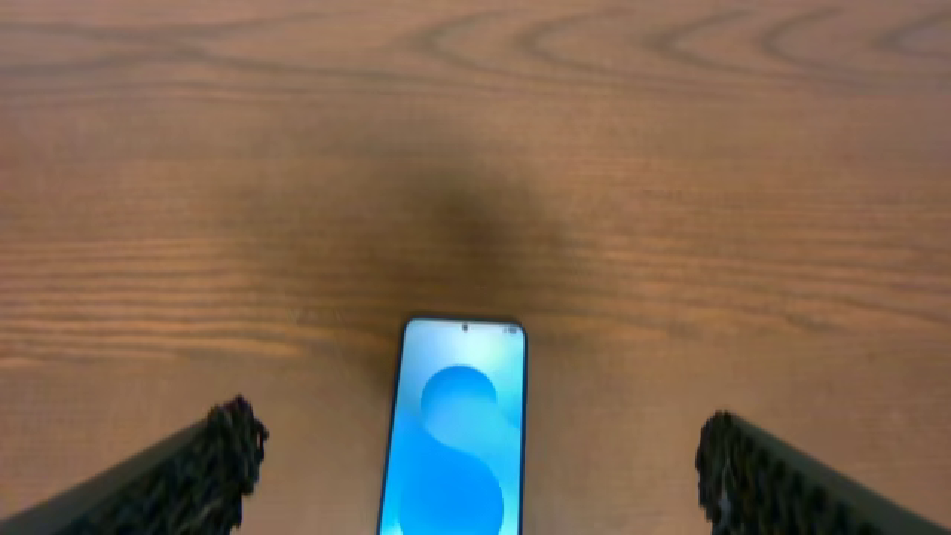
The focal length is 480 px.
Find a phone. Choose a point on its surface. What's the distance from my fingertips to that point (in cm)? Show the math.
Where the fingertips would meet: at (474, 438), depth: about 9.5 cm
Phone: at (456, 425), depth: about 26.6 cm
Forward = object depth - fingertip depth = 26.6 - 9.5 = 17.1 cm
Right of the fingertips: about -1.1 cm
Down from the fingertips: about 5.3 cm
Straight-line distance = sqrt(forward^2 + right^2 + down^2) = sqrt(17.1^2 + (-1.1)^2 + 5.3^2) = 17.9 cm
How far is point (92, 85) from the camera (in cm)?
36.2
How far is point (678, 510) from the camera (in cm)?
26.0
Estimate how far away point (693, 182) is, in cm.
34.3
